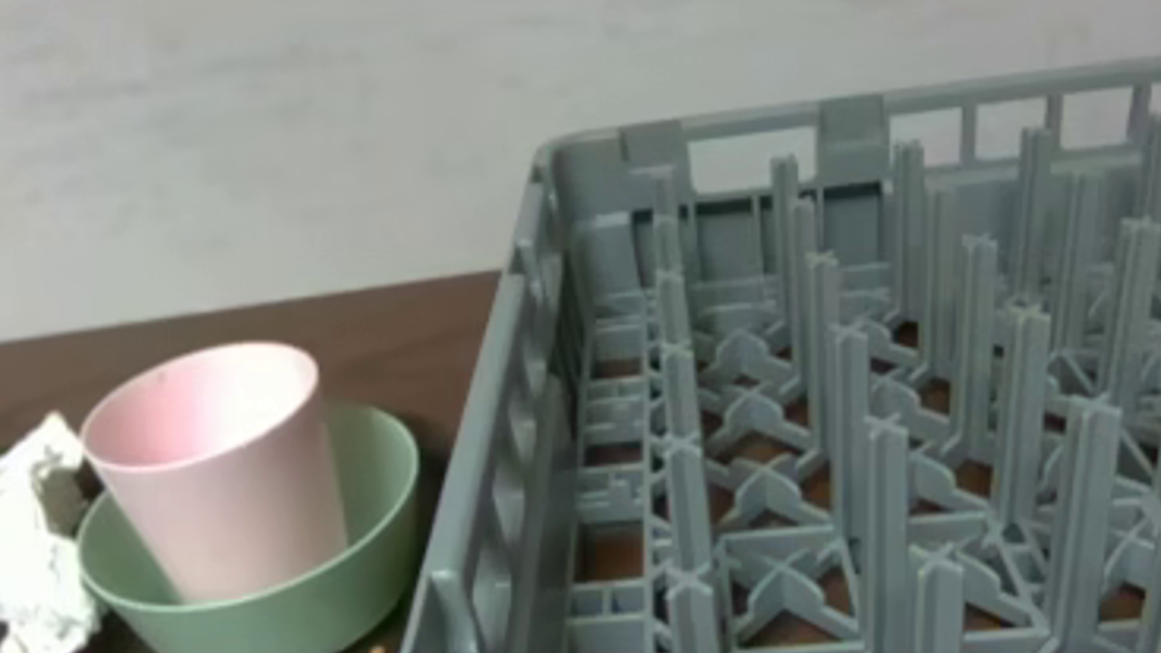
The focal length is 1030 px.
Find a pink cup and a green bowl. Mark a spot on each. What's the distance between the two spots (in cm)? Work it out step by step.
Pink cup: pixel (257, 487), depth ≈ 30.8 cm
Green bowl: pixel (269, 632), depth ≈ 31.8 cm
Difference in the image plane ≈ 4.6 cm
Depth difference = 31.8 − 30.8 = 1.0 cm
Total distance = √(difference in the image plane² + depth difference²) = √(4.6² + 1.0²) = 4.7 cm
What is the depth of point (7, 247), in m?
0.617
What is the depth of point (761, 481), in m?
0.381
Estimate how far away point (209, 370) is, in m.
0.351
